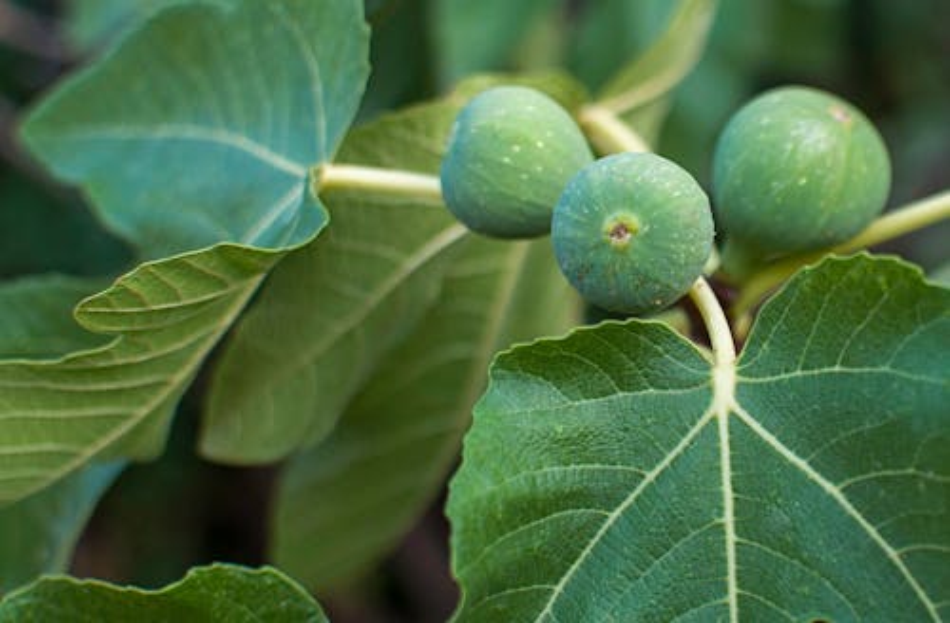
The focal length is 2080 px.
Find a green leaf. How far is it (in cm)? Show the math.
Position in the image: (342, 295)
Edge pixels: (232, 462), (487, 78)
Span in the image = √((487 - 232)² + (462 - 78)²) = 461 px
Physical span ≈ 11.4 cm
Distance from the camera = focal length × physical span / span in the image = 2080 × 11.4 / 461 = 51.4 cm
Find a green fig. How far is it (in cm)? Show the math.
Position in the image: (797, 175)
Edge pixels: (719, 225), (873, 126)
Span in the image = √((873 - 719)² + (225 - 126)²) = 183 px
Physical span ≈ 4.1 cm
Distance from the camera = focal length × physical span / span in the image = 2080 × 4.1 / 183 = 46.6 cm
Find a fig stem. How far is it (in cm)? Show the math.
Position in the image: (377, 181)
Edge pixels: (312, 173), (441, 188)
Span in the image = √((441 - 312)² + (188 - 173)²) = 130 px
Physical span ≈ 3.0 cm
Distance from the camera = focal length × physical span / span in the image = 2080 × 3.0 / 130 = 48.0 cm
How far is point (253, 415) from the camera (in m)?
0.518
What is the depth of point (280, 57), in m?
0.501
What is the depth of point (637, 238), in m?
0.416
